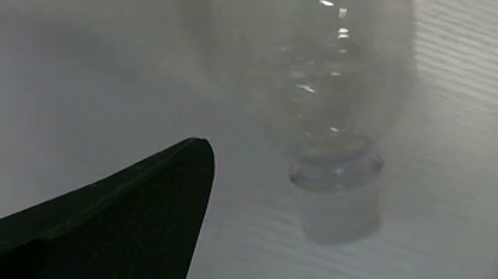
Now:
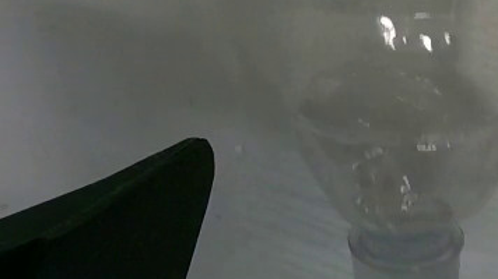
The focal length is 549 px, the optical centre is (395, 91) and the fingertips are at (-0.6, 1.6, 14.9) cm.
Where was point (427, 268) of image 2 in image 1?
[356, 187]
